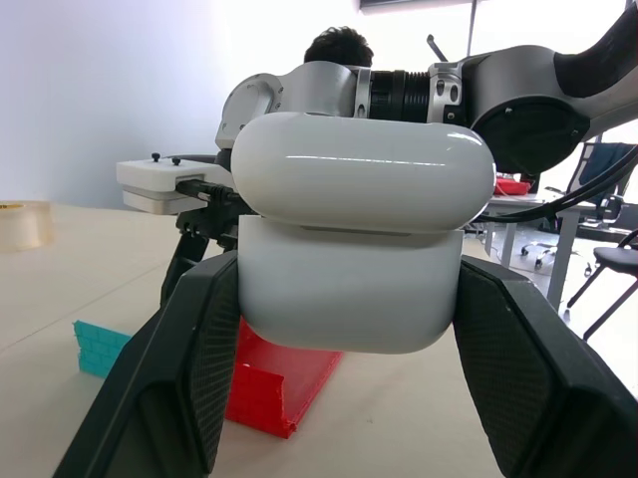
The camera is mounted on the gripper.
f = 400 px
From this vantage point, how far off is the case at x=349, y=298? About 8.4 centimeters
Checking: how far is the case at x=349, y=298 from the spot at x=86, y=311? About 39.2 centimeters
Please report the distance between the lens and the spot at x=160, y=203. About 21.6 centimeters
Depth of the spot at x=622, y=23 from the viewer? About 22.0 centimeters
Is the spot at x=194, y=273 farther from the camera than the spot at x=86, y=311, or is it the other way around? The spot at x=86, y=311
